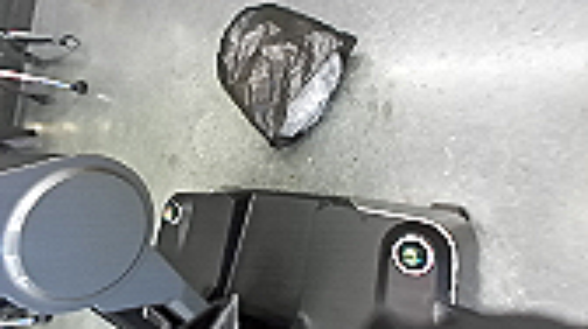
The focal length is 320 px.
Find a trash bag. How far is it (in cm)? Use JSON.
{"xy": [285, 50], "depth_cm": 76.0}
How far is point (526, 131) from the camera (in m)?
0.639
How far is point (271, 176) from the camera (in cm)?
93.9
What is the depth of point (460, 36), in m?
0.729
